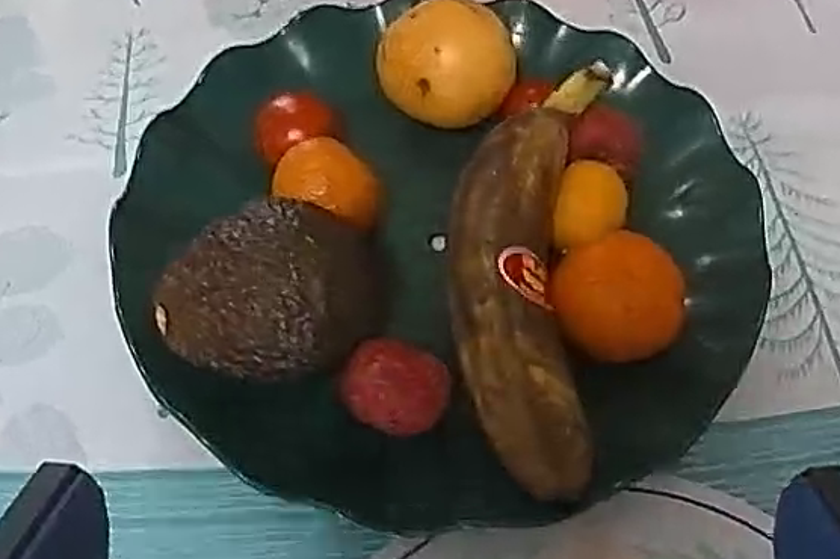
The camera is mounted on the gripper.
Is the dark green scalloped plate seen at (724, 172) to the left or right of the brown-spotted banana in the image? -> right
right or left: where does the dark green scalloped plate seen at (724, 172) have to go to get to the avocado? -> left
Fingers open to 4.6 in. Is the round yellow fruit seen at (444, 62) narrow enough for them? True or false? -> true
